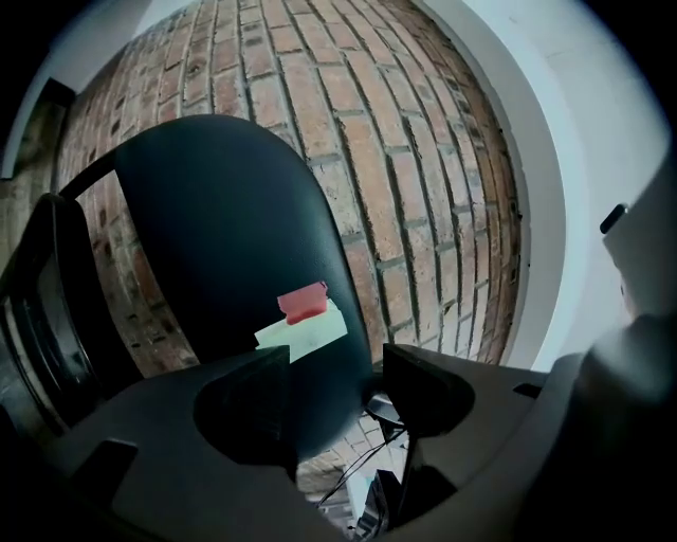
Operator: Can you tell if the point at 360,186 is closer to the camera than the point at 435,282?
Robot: Yes.
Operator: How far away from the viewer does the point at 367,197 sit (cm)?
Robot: About 21.3cm.
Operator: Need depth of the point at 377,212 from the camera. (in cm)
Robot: About 21.9cm.
